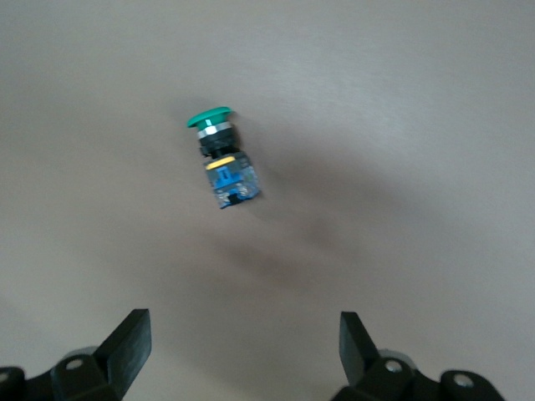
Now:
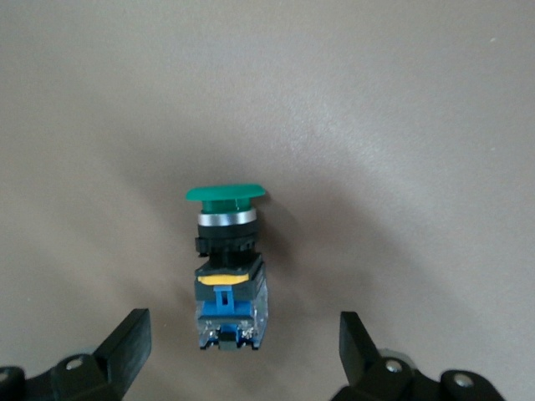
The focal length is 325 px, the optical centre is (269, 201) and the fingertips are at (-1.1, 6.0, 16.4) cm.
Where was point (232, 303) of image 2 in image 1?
[229, 176]
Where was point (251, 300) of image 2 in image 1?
[239, 171]
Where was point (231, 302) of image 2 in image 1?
[229, 176]
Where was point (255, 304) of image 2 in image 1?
[243, 174]
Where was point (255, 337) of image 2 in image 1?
[250, 194]
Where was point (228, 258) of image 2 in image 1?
[220, 153]
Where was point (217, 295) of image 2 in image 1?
[219, 173]
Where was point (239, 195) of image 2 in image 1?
[215, 113]
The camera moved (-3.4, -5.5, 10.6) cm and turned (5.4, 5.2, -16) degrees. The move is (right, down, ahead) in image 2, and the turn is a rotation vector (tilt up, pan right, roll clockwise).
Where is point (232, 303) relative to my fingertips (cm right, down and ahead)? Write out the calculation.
Same point in image 1: (229, 176)
Lens distortion: small
With the camera's turn undone = (229, 176) rotated by (-5.4, -5.2, 16) degrees = (204, 192)
Shift in y = 192 − 303 = -111 px
Pixels from centre = 192 − 201 = -9 px
Depth = (focal length × move down − pixels from centre × move ahead) / shift = (325 × (-5.5) − (-9) × 10.6) / (-111) = (-1787.5 − (-95.4)) / (-111) = -1692.1 / (-111) = 15.2 cm
Right of the camera = (x − centre x) × depth / focal length = (232 − 269) × 15.2 / 325 = -1.7 cm
Down from the camera = (y − centre y) × depth / focal length = (303 − 201) × 15.2 / 325 = 4.8 cm
From the fingertips = (right, down, depth) − fingertips = (-1.7, 4.8, 15.2) − (-1.1, 6.0, 16.4) = (-0.6, -1.2, -1.2) cm
Between the fingers? maybe
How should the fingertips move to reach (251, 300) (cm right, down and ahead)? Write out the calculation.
Same point in image 1: (239, 171)
Lens distortion: small
With the camera's turn undone = (239, 171) rotated by (-5.4, -5.2, 16) degrees = (215, 190)
Shift in y = 190 − 300 = -110 px
Pixels from centre = 190 − 201 = -11 px
Depth = (focal length × move down − pixels from centre × move ahead) / shift = (325 × (-5.5) − (-11) × 10.6) / (-110) = (-1787.5 − (-116.6)) / (-110) = -1670.9 / (-110) = 15.2 cm
Right of the camera = (x − centre x) × depth / focal length = (251 − 269) × 15.2 / 325 = -0.8 cm
Down from the camera = (y − centre y) × depth / focal length = (300 − 201) × 15.2 / 325 = 4.6 cm
From the fingertips = (right, down, depth) − fingertips = (-0.8, 4.6, 15.2) − (-1.1, 6.0, 16.4) = (0.3, -1.4, -1.2) cm
Between the fingers? maybe
